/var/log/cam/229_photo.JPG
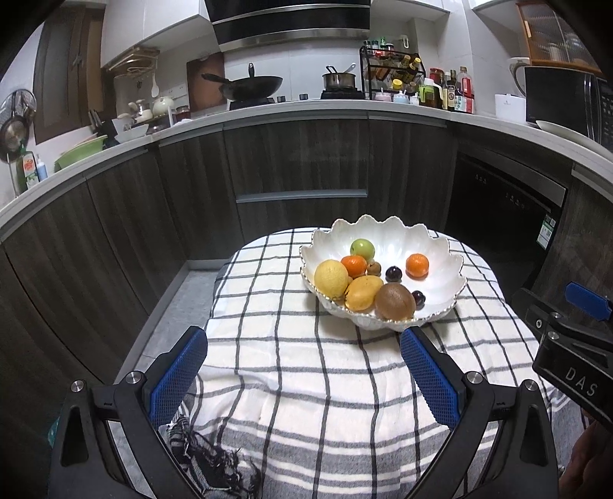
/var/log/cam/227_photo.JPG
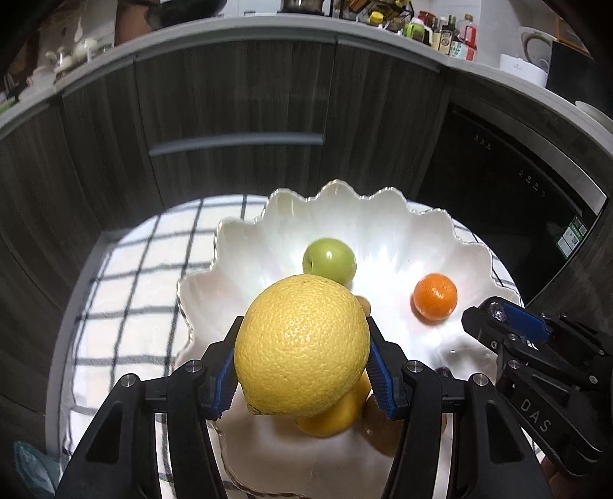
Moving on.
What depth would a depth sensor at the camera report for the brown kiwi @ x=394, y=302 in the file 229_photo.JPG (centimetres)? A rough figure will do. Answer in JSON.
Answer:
{"answer_cm": 31}
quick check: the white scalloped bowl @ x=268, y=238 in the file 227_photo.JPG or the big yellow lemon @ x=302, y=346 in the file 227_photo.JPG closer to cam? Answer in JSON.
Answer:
{"answer": "big yellow lemon"}
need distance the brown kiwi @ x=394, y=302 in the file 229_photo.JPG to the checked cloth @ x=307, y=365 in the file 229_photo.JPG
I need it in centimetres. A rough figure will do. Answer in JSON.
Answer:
{"answer_cm": 15}
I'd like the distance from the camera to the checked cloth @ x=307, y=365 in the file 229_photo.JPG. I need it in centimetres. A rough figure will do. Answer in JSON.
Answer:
{"answer_cm": 29}
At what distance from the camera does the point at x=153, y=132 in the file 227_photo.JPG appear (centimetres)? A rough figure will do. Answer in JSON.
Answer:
{"answer_cm": 56}
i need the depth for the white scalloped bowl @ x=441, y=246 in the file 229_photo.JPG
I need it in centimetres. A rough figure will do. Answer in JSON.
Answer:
{"answer_cm": 40}
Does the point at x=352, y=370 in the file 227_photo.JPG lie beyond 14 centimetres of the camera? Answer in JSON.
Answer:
{"answer": false}
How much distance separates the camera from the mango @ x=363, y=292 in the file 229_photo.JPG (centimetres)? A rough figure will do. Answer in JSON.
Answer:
{"answer_cm": 34}
